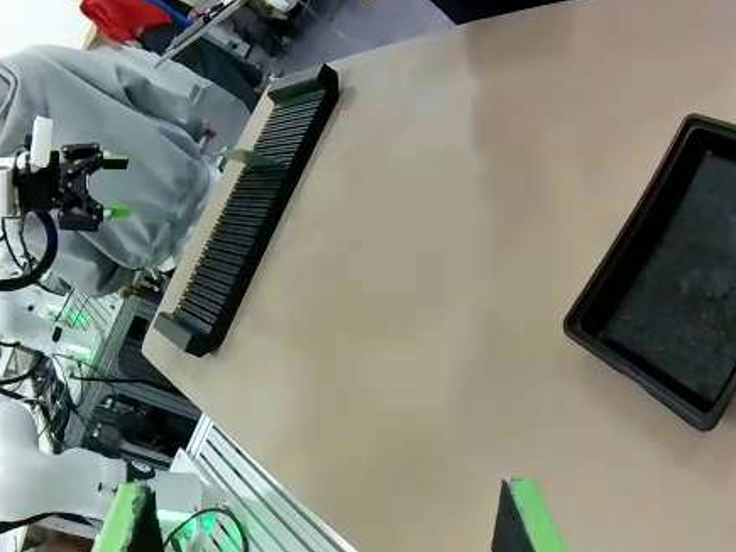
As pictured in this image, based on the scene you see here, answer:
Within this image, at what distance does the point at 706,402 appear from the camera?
12.72 inches

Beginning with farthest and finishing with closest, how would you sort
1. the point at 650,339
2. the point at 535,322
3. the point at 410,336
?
the point at 410,336
the point at 535,322
the point at 650,339

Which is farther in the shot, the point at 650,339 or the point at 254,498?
the point at 254,498

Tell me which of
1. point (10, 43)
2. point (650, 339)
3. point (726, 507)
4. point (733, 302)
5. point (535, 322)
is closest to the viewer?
point (726, 507)

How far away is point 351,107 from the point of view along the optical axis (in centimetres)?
87.1

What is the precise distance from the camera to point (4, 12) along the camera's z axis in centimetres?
376.6

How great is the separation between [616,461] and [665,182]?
0.633ft

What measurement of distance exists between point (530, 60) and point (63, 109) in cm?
123.6

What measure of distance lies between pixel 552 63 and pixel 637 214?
24.7 centimetres

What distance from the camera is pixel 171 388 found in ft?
6.606

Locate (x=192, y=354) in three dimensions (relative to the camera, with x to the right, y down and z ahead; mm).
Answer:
(-273, 121, 915)

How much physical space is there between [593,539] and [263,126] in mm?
948

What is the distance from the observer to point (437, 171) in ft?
2.116

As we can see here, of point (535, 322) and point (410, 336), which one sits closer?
point (535, 322)

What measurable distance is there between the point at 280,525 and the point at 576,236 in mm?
598

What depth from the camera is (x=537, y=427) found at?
1.380 feet

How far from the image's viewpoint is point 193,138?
5.690 ft

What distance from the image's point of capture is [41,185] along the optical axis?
0.756m

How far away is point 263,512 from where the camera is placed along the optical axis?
0.861 metres

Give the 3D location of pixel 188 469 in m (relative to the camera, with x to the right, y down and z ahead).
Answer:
(-0.328, 0.357, 1.053)

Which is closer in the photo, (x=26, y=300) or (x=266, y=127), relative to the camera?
(x=266, y=127)

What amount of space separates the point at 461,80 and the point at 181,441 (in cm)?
228.9

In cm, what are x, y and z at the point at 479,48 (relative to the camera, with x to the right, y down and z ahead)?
(13.6, -27.0, 68.5)
